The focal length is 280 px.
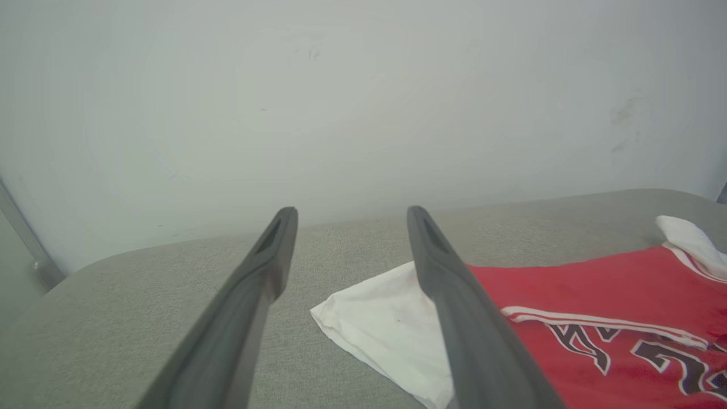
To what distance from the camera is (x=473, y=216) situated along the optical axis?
1.452ft

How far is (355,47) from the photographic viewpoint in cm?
50.9

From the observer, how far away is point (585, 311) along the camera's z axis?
0.24m

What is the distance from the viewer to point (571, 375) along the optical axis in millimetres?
199

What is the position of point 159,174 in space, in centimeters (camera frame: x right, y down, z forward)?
(-41.2, -4.4, 55.5)

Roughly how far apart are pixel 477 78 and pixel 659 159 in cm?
62.4

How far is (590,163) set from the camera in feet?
2.27

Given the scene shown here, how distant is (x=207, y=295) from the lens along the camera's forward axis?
30.5 centimetres

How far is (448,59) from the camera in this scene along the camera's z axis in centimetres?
54.1

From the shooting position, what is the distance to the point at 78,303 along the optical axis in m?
0.31

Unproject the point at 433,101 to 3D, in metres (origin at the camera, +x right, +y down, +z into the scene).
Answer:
(0.149, -0.195, 0.570)

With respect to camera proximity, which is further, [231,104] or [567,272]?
[231,104]

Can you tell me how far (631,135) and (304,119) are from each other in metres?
0.82

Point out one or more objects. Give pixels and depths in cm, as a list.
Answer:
- pale wall (363, 85): 53.9 cm
- shirt (596, 284): 26.1 cm

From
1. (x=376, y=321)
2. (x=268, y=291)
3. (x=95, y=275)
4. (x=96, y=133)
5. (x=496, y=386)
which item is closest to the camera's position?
(x=496, y=386)

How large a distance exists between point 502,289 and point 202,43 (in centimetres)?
58.4

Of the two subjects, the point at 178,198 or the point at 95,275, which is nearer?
the point at 95,275

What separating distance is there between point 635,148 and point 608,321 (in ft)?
2.39
